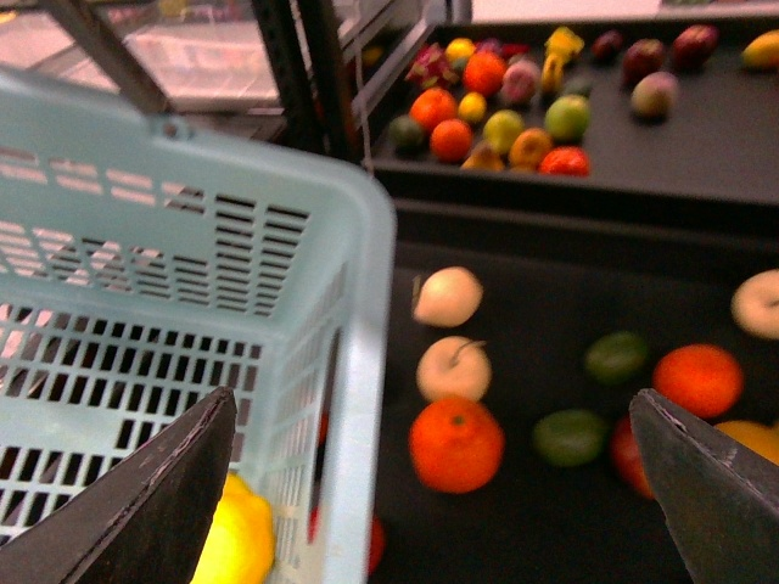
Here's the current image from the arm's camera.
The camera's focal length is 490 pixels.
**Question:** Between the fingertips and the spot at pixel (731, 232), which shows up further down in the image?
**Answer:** the fingertips

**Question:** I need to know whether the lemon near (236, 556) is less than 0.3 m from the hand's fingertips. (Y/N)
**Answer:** Y

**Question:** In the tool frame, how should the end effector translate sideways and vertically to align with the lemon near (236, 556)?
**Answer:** left 0.098 m; down 0.202 m

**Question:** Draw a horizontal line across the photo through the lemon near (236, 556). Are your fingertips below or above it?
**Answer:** above

